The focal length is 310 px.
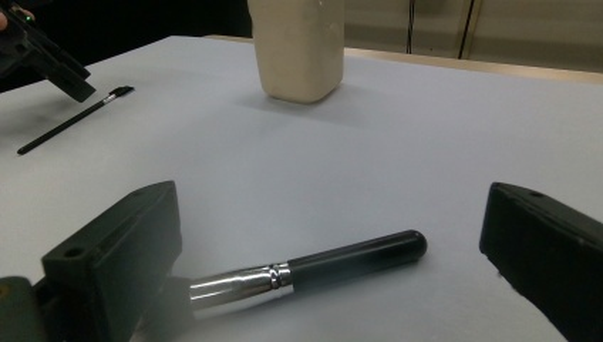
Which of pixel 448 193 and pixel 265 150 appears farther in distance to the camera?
pixel 265 150

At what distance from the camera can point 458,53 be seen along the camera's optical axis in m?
1.367

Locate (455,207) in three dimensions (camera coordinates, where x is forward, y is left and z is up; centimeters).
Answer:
(20.9, -10.5, -2.5)

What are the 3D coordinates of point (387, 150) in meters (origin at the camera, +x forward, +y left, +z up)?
(0.268, -0.075, 0.017)

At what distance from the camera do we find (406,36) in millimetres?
1419

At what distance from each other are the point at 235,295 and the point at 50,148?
11.52 inches

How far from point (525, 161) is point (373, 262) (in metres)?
0.166

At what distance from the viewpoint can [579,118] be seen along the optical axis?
282 millimetres

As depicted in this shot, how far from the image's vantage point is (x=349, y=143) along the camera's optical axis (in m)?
0.282

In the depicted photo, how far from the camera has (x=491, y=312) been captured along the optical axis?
152 mm

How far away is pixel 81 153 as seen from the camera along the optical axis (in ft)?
1.008

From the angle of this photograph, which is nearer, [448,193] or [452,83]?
[448,193]

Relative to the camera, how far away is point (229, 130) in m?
0.318

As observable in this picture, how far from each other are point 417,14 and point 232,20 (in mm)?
821

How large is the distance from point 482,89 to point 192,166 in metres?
0.321

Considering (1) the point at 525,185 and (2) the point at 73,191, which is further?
(2) the point at 73,191

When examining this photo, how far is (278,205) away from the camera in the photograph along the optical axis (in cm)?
22.5

